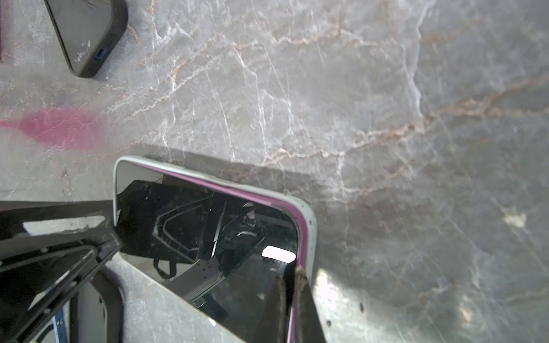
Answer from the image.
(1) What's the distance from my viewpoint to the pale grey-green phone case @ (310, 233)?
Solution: 4.1 in.
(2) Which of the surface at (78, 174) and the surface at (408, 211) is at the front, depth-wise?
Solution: The surface at (408, 211).
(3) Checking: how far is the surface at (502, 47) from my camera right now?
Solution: 2.6 in.
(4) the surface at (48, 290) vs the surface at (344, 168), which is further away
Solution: The surface at (48, 290).
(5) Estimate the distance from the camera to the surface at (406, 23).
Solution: 3.1 in.
